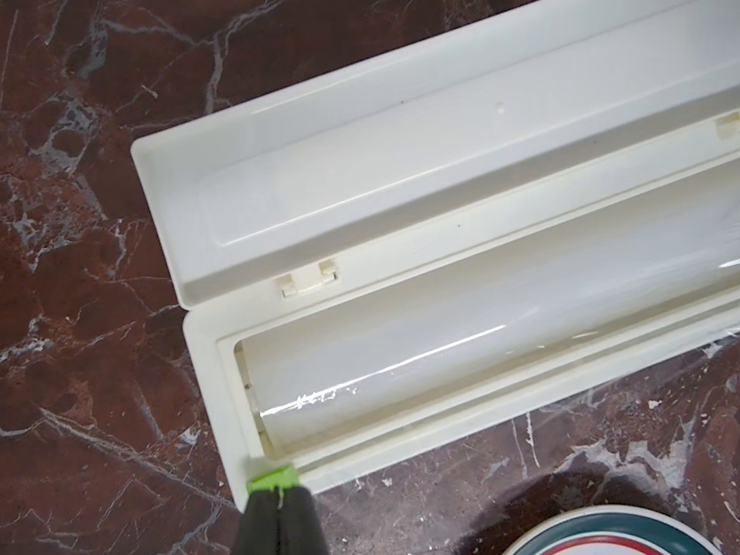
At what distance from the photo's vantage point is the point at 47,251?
0.254m

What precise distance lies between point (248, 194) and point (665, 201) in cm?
19.5

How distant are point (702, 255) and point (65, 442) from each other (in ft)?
1.154

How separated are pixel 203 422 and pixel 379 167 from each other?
0.582 ft

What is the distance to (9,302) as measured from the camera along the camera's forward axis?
0.249 meters

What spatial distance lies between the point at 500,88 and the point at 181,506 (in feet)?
0.911

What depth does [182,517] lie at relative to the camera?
0.272 m

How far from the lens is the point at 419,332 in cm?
22.3

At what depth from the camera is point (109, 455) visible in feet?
0.861

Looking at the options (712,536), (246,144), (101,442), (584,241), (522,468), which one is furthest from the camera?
(712,536)

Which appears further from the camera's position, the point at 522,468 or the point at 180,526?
the point at 522,468

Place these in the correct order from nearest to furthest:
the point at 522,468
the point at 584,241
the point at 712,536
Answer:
the point at 584,241 < the point at 522,468 < the point at 712,536

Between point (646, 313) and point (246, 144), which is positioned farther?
point (646, 313)

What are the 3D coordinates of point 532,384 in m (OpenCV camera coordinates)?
(0.071, 0.045, 0.236)

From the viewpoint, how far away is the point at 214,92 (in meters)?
0.275

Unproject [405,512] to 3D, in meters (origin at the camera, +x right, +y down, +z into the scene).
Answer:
(0.018, 0.133, 0.301)

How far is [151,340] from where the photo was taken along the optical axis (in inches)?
10.53

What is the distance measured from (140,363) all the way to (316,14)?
23.4cm

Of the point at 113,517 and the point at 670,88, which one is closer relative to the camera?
the point at 670,88

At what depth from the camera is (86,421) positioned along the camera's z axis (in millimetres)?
259

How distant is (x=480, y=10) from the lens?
31.1cm

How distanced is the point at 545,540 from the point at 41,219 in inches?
13.72

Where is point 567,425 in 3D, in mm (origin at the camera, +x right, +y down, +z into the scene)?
(117, 84, 323)
